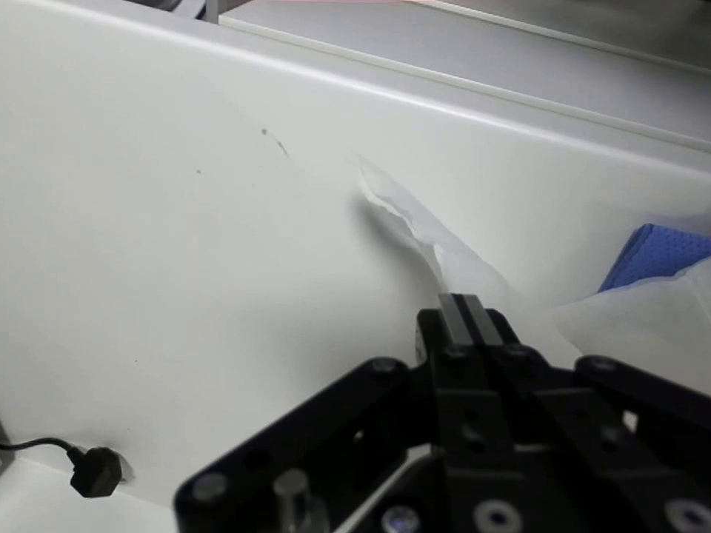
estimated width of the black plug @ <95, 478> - 1.9 inches
